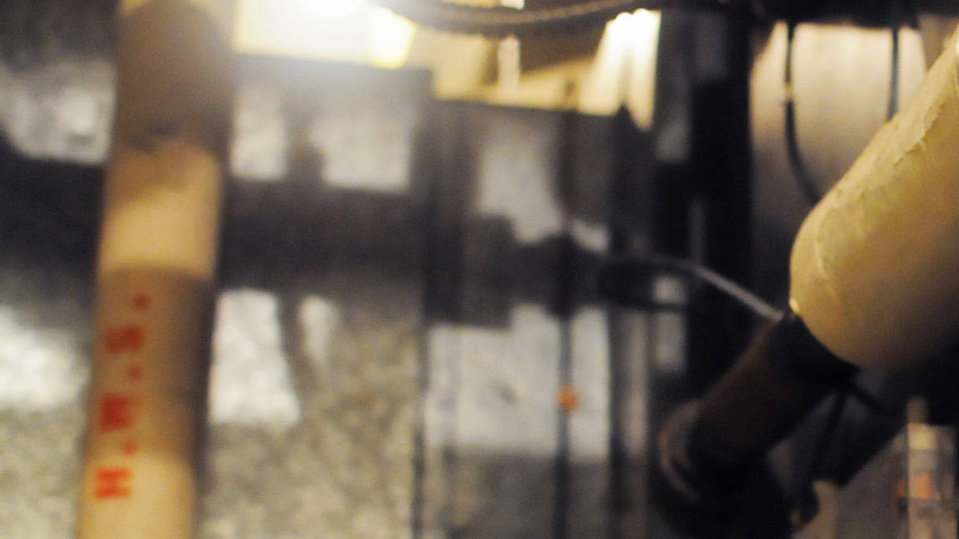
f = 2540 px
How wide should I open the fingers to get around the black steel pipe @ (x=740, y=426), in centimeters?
5.0 cm
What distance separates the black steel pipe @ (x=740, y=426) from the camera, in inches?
57.2 in
